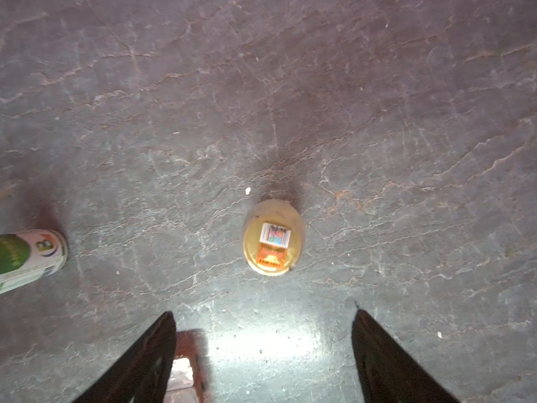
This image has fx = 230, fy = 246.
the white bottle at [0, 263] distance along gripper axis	3.6 in.
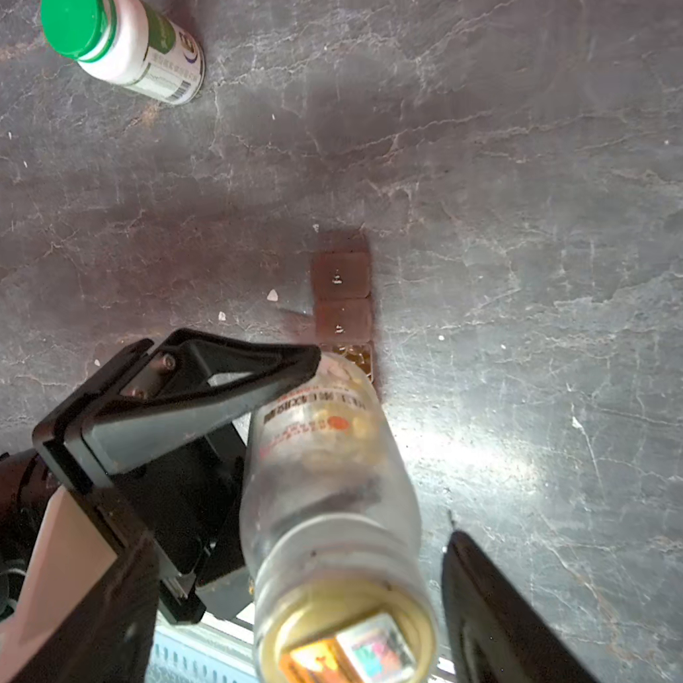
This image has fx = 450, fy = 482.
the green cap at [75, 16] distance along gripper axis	8.7 in.
